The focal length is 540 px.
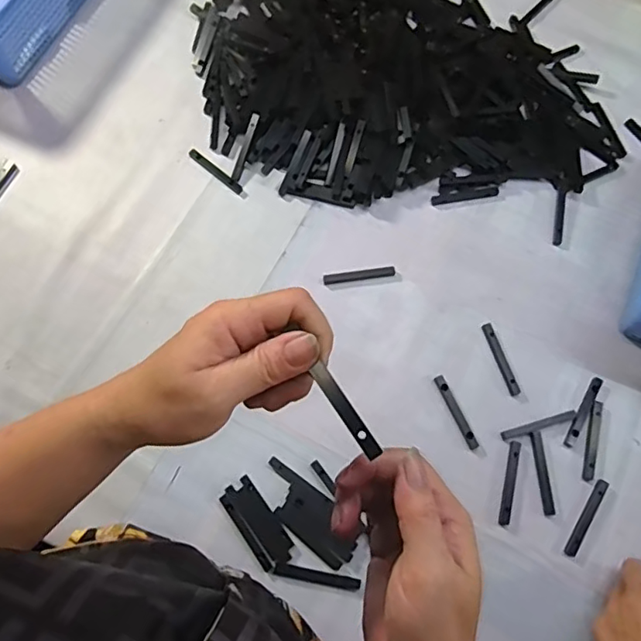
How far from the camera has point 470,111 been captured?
2.059 feet

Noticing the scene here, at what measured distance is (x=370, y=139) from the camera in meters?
0.597

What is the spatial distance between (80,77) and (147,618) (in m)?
0.648

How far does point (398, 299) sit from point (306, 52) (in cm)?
31.6

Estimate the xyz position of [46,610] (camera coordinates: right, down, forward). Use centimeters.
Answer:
(-11.3, 11.9, 22.4)

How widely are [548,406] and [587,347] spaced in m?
0.082

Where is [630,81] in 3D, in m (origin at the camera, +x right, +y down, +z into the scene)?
(0.384, -0.296, 0.674)

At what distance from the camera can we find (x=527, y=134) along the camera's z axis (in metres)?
0.631

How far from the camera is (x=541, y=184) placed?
619 millimetres

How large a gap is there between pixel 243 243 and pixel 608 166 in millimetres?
425

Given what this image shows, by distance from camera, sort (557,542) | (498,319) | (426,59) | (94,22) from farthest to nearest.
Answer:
(94,22) → (426,59) → (498,319) → (557,542)

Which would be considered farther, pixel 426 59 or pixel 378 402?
pixel 426 59

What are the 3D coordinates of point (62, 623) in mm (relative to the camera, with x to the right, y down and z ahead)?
(-106, 124, 223)

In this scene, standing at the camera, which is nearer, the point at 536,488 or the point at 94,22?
the point at 536,488

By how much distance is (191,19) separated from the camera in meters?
0.690

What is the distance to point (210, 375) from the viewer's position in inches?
9.98

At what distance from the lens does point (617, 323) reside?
569 millimetres

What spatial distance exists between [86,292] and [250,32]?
0.378 meters

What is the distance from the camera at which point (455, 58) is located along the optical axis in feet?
2.109

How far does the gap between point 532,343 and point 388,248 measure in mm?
180

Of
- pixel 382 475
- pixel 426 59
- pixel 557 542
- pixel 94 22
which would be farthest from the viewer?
pixel 94 22

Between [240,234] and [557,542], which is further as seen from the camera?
[240,234]

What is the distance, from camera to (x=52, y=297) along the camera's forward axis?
565 mm
